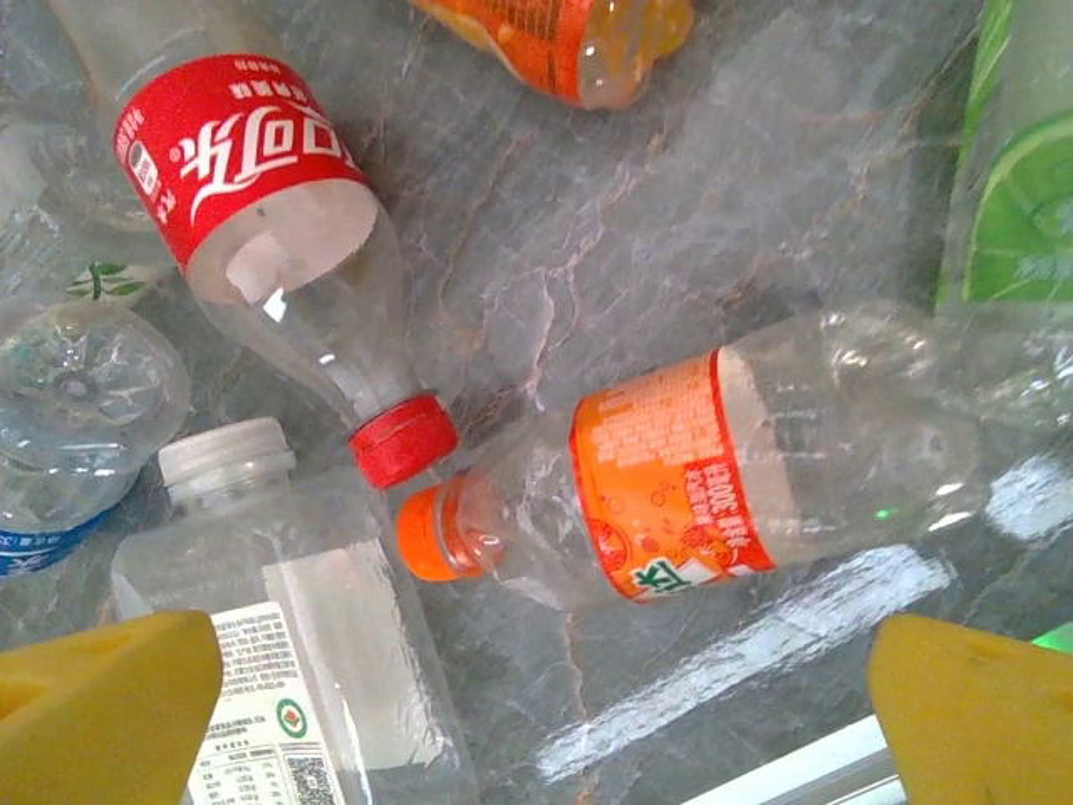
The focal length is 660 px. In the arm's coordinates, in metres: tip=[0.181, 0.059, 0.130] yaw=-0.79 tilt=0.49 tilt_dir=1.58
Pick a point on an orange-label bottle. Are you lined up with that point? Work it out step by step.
Orange-label bottle: at (664, 507)
Spot straight below the gripper: (642, 516)
Offset right in the picture: about 0.004 m
Offset up in the picture: about 0.003 m
Picture right, in the arm's axes = (cos(yaw), sin(yaw)) = (cos(-0.79), sin(-0.79)) = (0.704, -0.710)
Picture up, in the arm's axes = (-sin(yaw), cos(yaw)) = (0.710, 0.704)
Move = offset right * picture right + offset up * picture up = 0.004 * (0.704, -0.710) + 0.003 * (0.710, 0.704) = (0.005, -0.001) m
Goal = tip + move = (0.181, 0.059) + (0.005, -0.001) = (0.186, 0.058) m
Length of the move = sqrt(0.005^2 + (-0.001)^2) = 0.005 m
Lined up (within 0.02 m)? 0.005 < 0.02, so yes
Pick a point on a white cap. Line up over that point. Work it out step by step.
White cap: at (240, 443)
Spot straight below the gripper: (642, 516)
Offset right in the picture: about -0.135 m
Offset up in the picture: about 0.006 m
Picture right, in the arm's axes = (cos(yaw), sin(yaw)) = (cos(-0.79), sin(-0.79)) = (0.704, -0.710)
Picture up, in the arm's axes = (-sin(yaw), cos(yaw)) = (0.710, 0.704)
Move = offset right * picture right + offset up * picture up = -0.135 * (0.704, -0.710) + 0.006 * (0.710, 0.704) = (-0.091, 0.100) m
Goal = tip + move = (0.181, 0.059) + (-0.091, 0.100) = (0.090, 0.159) m
Length of the move = sqrt((-0.091)^2 + 0.100^2) = 0.135 m
Lined up before the move (within 0.02 m)? 0.135 >= 0.02, so no
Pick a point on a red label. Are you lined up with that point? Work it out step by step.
Red label: at (225, 133)
Spot straight below the gripper: (642, 516)
Offset right in the picture: about -0.114 m
Offset up in the picture: about 0.096 m
Picture right, in the arm's axes = (cos(yaw), sin(yaw)) = (cos(-0.79), sin(-0.79)) = (0.704, -0.710)
Picture up, in the arm's axes = (-sin(yaw), cos(yaw)) = (0.710, 0.704)
Move = offset right * picture right + offset up * picture up = -0.114 * (0.704, -0.710) + 0.096 * (0.710, 0.704) = (-0.012, 0.149) m
Goal = tip + move = (0.181, 0.059) + (-0.012, 0.149) = (0.169, 0.208) m
Length of the move = sqrt((-0.012)^2 + 0.149^2) = 0.149 m
Lined up (within 0.02 m)? 0.149 >= 0.02, so no
